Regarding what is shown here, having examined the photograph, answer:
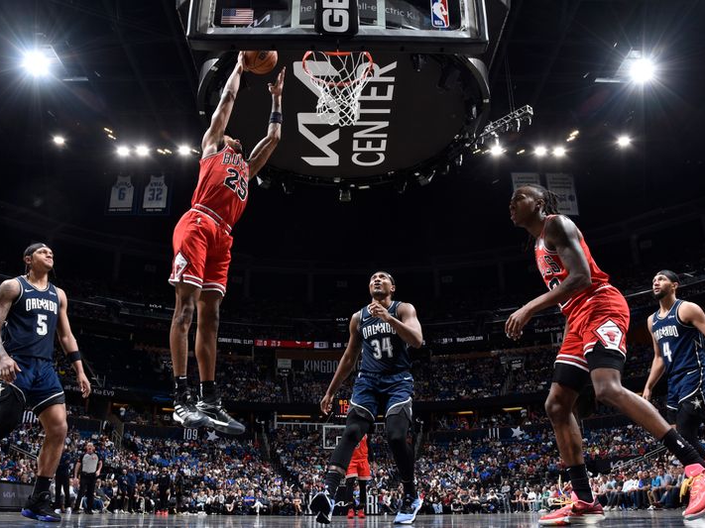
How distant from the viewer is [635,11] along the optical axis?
1566 cm

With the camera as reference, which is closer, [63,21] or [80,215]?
[63,21]

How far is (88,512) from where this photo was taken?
11867 mm

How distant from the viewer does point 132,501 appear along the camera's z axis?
54.5 feet

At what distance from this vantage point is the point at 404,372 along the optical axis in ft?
17.9

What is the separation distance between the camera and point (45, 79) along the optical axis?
18489mm

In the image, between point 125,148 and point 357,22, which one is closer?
point 357,22

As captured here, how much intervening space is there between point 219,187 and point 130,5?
42.6ft

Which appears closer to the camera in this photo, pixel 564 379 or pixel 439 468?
pixel 564 379

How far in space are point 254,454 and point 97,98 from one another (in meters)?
17.4

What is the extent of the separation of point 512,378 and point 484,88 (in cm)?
2490

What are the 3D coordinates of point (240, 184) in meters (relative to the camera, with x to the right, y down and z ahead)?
(-0.93, -0.66, 4.78)

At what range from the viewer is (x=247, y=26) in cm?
451

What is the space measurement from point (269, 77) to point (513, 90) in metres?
10.9

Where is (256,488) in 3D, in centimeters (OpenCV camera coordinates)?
(-366, 857, 2197)

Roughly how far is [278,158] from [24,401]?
760 centimetres

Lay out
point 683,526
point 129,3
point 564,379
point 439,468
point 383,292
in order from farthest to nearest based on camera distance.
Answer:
point 439,468
point 129,3
point 383,292
point 564,379
point 683,526

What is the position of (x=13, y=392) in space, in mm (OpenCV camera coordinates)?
(-2686, 1021, 4563)

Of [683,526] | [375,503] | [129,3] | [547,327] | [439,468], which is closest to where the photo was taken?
[683,526]

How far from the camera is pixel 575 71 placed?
58.4 ft

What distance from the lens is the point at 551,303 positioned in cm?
361

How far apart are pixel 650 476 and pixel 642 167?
1582 cm

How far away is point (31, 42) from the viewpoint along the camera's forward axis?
54.6 feet
